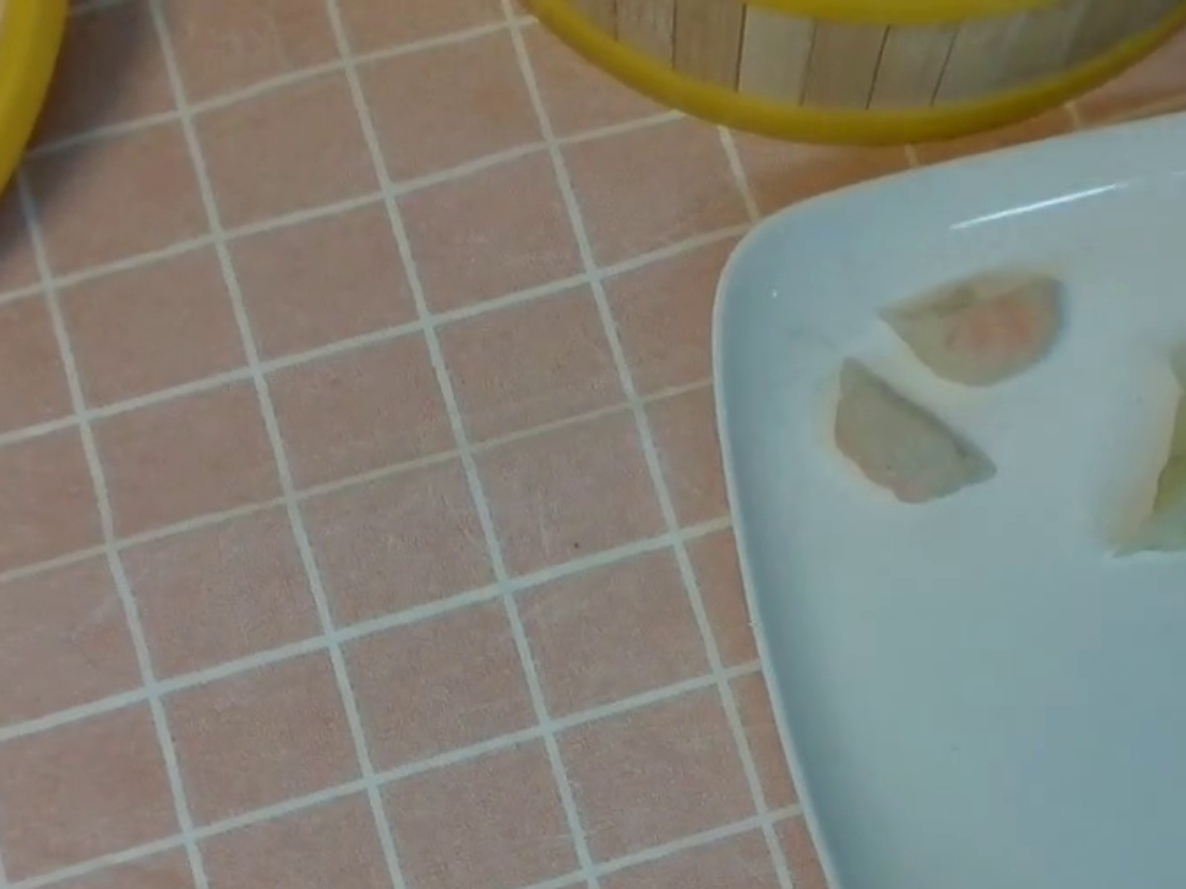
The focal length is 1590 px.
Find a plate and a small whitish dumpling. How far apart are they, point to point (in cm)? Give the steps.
Plate: at (1029, 681), depth ~ 41.3 cm
Small whitish dumpling: at (904, 447), depth ~ 41.9 cm
Gap across the image ~ 6.9 cm
Depth gap = 41.9 - 41.3 = 0.6 cm
Total distance = sqrt(gap across the image**2 + depth gap**2) = sqrt(6.9**2 + 0.6**2) = 6.9 cm
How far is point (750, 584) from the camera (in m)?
0.400
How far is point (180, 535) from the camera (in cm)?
42.0
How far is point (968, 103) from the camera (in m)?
0.429
